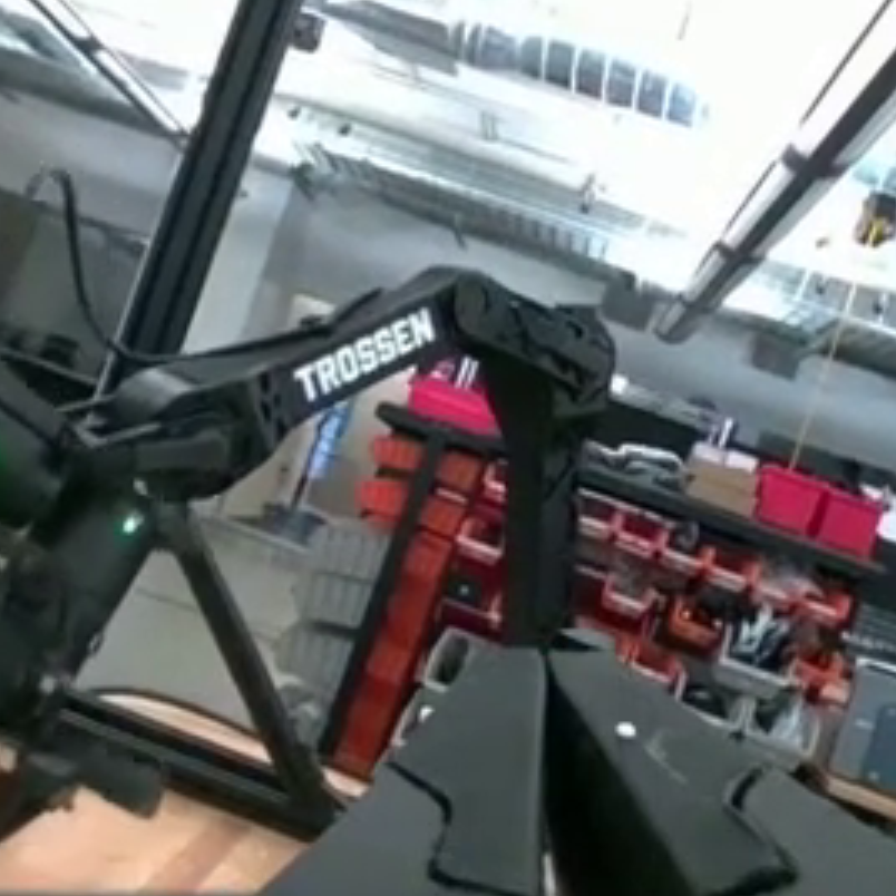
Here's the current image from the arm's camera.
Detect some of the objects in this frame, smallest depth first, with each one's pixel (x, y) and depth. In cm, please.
1. red storage bin: [850, 523]; 220.9 cm
2. red storage bin: [790, 499]; 222.2 cm
3. cardboard box: [703, 473]; 223.7 cm

